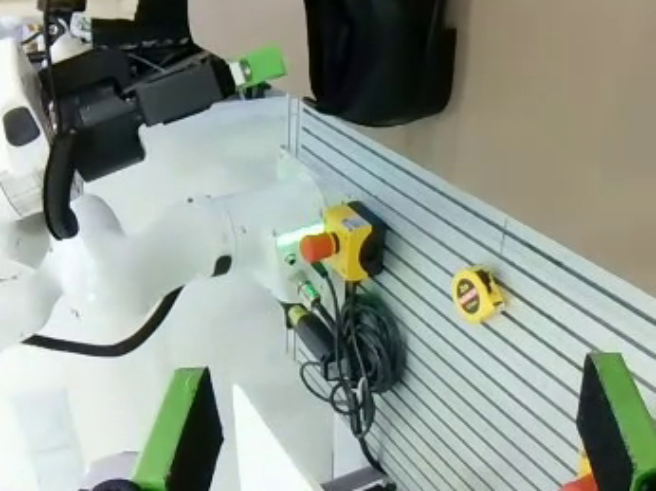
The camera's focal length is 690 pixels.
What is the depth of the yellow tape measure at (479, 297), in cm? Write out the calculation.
True size ≈ 6.2 cm
Endpoints: (459, 270), (492, 316)
Apparent size = sqrt((492 - 459)^2 + (316 - 270)^2) = 57 px
Distance from the camera = focal length * true size / apparent size = 690 * 6.2 / 57 = 75.1 cm
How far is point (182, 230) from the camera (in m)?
0.925
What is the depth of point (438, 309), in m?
0.833
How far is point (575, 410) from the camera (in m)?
0.651
